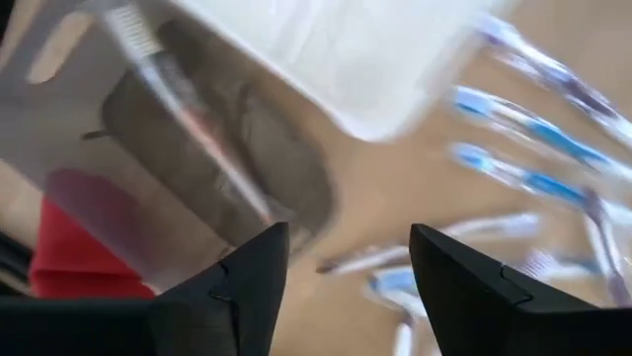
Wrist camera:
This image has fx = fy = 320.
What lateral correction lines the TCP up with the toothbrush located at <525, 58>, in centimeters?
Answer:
13.8 centimeters right
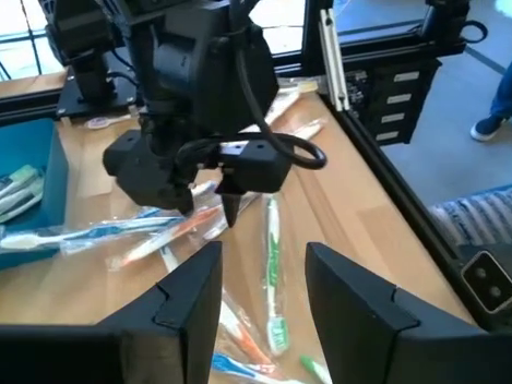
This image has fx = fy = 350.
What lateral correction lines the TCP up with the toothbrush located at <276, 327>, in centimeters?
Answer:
3.1 centimeters right
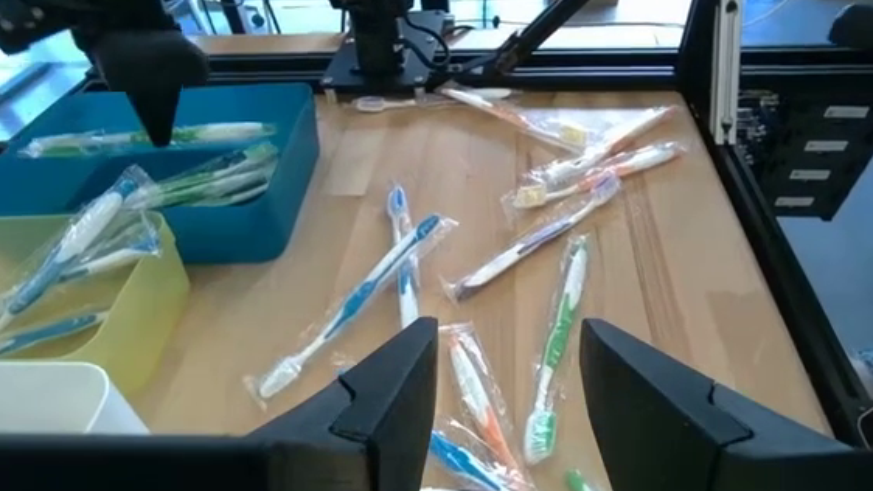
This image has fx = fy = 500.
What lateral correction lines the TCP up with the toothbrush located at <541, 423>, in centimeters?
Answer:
3.8 centimeters right
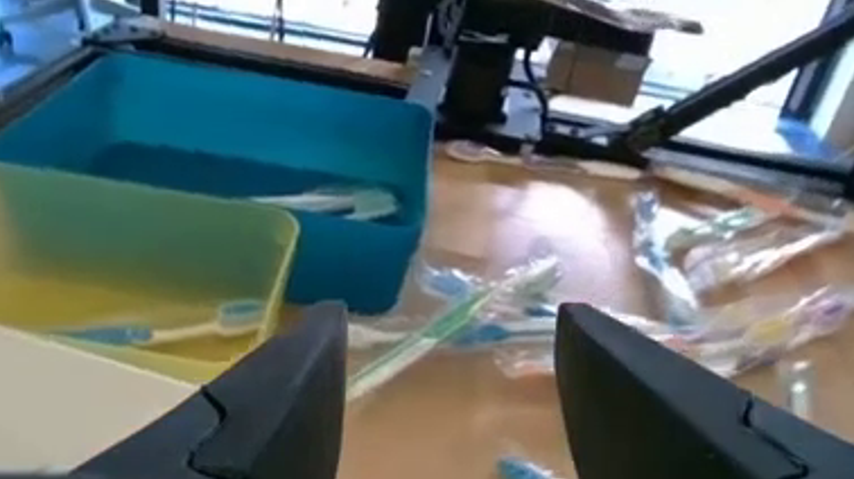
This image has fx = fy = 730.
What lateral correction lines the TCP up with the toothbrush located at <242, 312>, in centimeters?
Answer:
8.7 centimeters left
